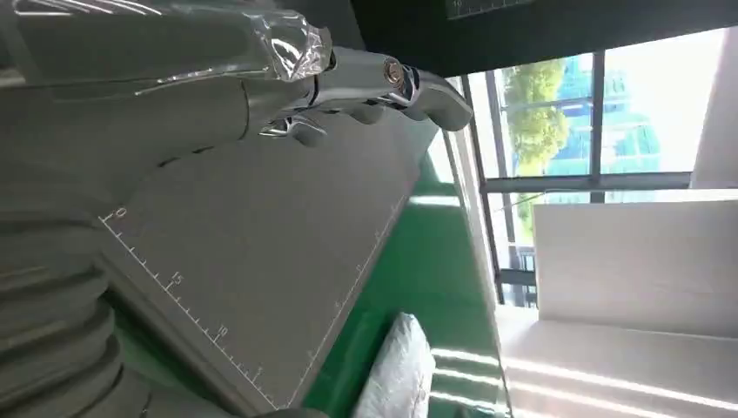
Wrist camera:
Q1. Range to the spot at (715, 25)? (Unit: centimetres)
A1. 27.6 cm

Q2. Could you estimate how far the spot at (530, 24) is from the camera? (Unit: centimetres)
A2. 31.6 cm

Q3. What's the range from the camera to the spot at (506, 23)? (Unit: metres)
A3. 0.321 m

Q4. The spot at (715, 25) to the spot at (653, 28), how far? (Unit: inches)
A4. 1.5 in

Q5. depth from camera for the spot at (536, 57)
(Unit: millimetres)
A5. 328 mm

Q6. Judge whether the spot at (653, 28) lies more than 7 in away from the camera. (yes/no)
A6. Yes

